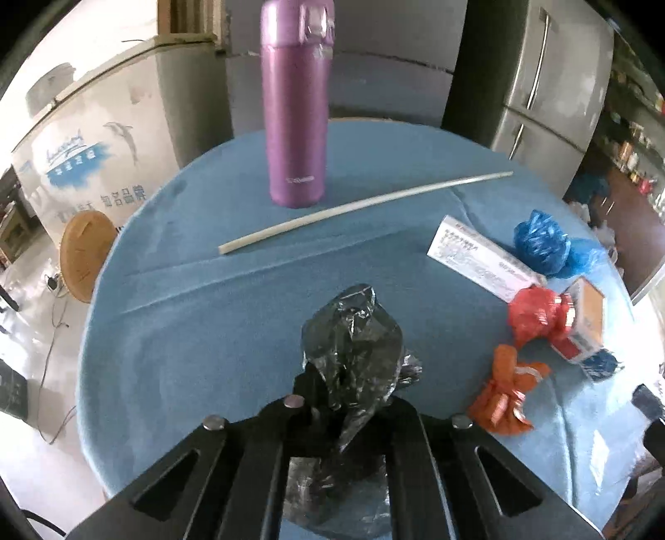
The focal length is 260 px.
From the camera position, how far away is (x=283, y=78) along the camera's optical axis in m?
0.156

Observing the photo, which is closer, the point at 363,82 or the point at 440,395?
the point at 440,395

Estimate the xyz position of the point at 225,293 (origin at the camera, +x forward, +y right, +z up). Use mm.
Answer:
(191, -85, -8)

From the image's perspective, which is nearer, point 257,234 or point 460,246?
point 460,246

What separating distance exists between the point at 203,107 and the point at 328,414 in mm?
1098

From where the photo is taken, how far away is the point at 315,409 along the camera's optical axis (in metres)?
0.084

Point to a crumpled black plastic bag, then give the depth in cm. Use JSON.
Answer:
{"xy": [353, 332], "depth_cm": 9.8}

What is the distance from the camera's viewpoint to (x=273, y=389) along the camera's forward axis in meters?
0.151

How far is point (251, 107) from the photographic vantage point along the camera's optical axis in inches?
20.05

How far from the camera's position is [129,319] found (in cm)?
16.6

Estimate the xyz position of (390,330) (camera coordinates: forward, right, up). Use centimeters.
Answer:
(10.0, 2.4, -1.8)

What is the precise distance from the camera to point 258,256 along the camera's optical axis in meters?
0.217

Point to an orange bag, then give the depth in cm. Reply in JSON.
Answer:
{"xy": [505, 391], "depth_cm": 13.8}

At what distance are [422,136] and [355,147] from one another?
0.652 ft

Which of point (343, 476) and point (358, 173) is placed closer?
point (343, 476)

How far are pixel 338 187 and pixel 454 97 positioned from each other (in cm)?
101.5

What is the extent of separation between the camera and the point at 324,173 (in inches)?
10.01

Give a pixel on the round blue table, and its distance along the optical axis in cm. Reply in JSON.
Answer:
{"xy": [187, 332], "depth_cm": 16.8}

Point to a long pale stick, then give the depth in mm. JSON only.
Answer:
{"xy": [360, 205], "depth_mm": 267}

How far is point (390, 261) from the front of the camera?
224mm

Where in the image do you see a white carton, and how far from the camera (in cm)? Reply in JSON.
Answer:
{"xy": [482, 261], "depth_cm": 19.9}

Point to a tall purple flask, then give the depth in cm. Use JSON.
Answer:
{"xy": [296, 108], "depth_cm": 18.0}

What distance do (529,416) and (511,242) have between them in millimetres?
213
